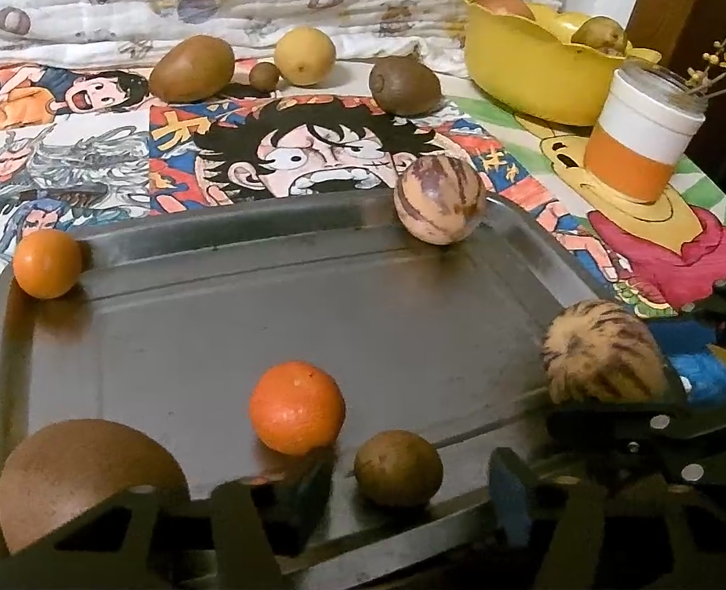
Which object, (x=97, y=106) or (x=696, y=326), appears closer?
(x=696, y=326)

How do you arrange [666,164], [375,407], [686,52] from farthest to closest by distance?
[686,52], [666,164], [375,407]

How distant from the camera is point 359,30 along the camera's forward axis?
19.70 inches

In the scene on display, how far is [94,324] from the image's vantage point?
8.42 inches

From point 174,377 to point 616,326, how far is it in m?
0.180

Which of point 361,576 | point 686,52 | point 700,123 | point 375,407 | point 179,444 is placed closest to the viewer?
point 361,576

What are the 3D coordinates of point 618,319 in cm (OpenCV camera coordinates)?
(10.1, 0.8, 18.5)

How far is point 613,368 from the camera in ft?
0.571

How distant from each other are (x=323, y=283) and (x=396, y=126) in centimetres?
20.7

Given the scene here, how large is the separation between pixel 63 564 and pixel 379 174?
30.9 cm

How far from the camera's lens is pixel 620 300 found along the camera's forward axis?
10.48 inches

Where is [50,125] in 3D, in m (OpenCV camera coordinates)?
(-0.258, -0.142, 0.346)

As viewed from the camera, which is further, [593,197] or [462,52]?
[462,52]

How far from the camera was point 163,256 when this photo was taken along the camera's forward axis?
0.831ft

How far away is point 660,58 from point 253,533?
0.563 metres

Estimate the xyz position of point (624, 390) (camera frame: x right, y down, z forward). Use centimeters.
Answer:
(9.8, 3.5, 17.2)

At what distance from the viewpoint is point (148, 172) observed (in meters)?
0.310

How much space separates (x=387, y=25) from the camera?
1.662 feet

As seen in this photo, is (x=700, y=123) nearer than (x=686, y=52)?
Yes

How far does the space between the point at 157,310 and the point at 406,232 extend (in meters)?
0.147

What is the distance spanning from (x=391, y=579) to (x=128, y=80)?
0.451 metres

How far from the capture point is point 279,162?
0.338 m

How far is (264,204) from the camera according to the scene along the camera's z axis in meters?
0.278
